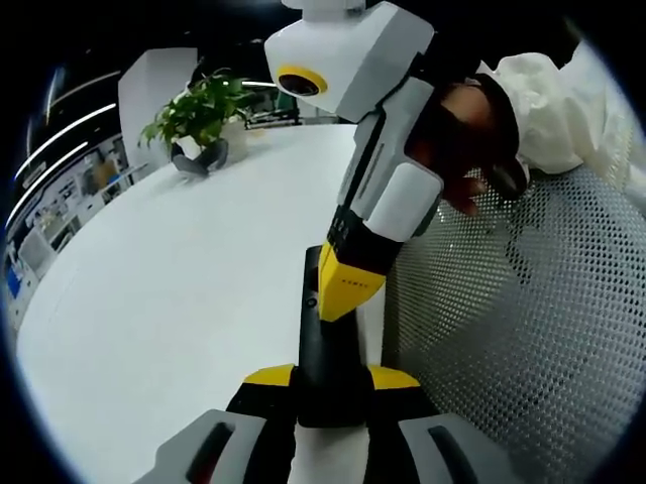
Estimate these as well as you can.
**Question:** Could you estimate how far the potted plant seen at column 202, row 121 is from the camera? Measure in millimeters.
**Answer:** 426

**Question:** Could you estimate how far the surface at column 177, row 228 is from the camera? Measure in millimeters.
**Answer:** 264

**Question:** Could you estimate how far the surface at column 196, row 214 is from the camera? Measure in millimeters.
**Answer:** 292

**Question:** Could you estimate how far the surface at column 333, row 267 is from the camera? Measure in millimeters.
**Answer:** 93

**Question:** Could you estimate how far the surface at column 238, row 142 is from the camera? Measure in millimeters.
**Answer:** 537

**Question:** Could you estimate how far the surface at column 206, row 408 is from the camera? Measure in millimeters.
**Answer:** 95

